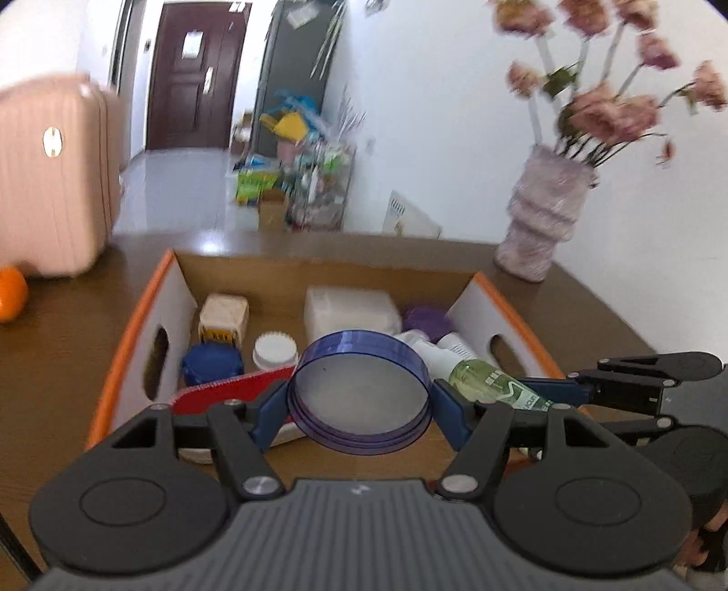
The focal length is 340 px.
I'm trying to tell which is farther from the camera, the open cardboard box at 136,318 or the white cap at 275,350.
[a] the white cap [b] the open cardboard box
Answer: a
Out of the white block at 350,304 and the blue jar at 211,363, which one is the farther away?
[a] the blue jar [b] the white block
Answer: b
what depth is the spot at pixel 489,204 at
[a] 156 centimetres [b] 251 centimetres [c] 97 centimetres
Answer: c
